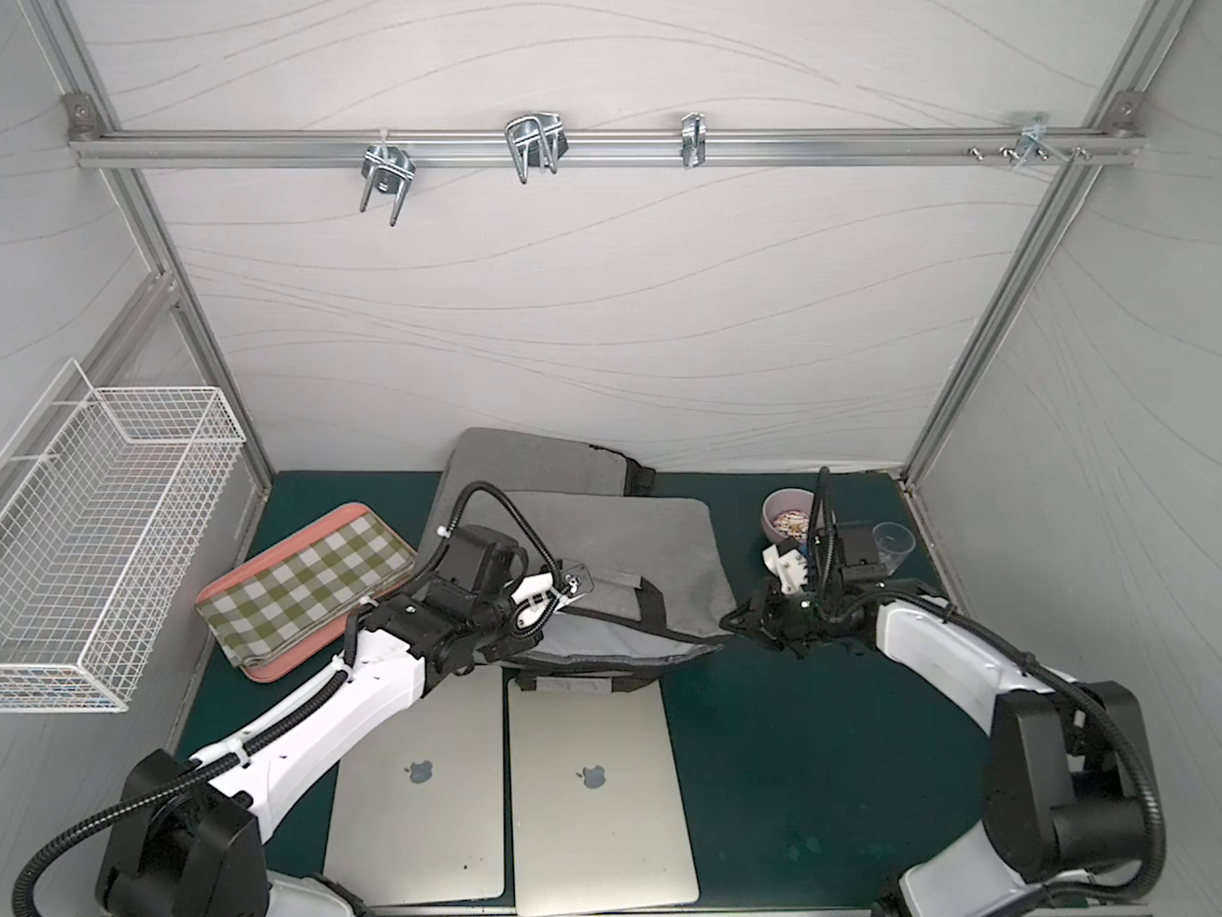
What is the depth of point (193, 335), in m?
1.007
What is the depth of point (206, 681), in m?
0.996
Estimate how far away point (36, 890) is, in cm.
39.9
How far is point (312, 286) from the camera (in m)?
0.986
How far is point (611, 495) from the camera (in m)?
1.134
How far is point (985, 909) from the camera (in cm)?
57.7
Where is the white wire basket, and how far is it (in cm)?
(51, 584), 69.7 cm
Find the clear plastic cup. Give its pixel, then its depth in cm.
(890, 540), 109.7 cm
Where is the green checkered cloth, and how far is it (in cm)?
(261, 615), 104.1 cm
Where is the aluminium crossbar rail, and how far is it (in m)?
(82, 149), 0.783 m
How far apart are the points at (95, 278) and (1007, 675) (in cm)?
106.9
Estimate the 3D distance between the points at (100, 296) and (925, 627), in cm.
99.0
